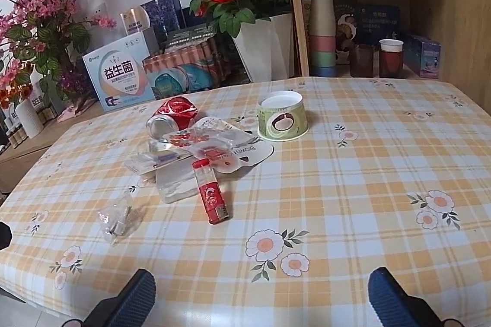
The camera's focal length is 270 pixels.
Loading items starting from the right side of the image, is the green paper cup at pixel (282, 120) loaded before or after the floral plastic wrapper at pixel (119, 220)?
before
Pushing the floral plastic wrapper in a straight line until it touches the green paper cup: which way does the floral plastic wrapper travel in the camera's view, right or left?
right
